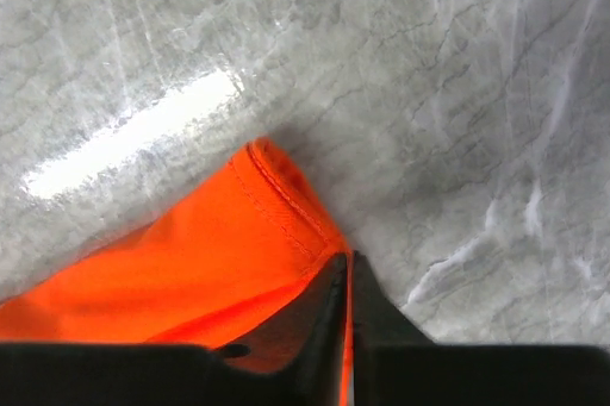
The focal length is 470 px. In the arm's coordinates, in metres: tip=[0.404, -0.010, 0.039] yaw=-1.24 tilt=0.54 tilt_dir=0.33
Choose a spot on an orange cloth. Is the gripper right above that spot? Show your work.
Orange cloth: at (195, 279)
Where the gripper would land: (351, 234)
Error right in the image ≈ -0.058 m
Error up in the image ≈ -0.015 m
Image right, in the arm's axes = (cos(yaw), sin(yaw)) = (cos(-1.24), sin(-1.24)) = (0.325, -0.946)
Image up, in the arm's axes = (-sin(yaw), cos(yaw)) = (0.946, 0.325)
Move = error right × image right + error up × image up = -0.058 × (0.325, -0.946) + (-0.015) × (0.946, 0.325) = (-0.033, 0.050) m
Target = tip + move = (0.404, -0.010) + (-0.033, 0.050) = (0.371, 0.040) m
Length of the move = √((-0.033)² + 0.050²) = 0.060 m
Lined up (within 0.02 m)? 0.060 ≥ 0.02, so no
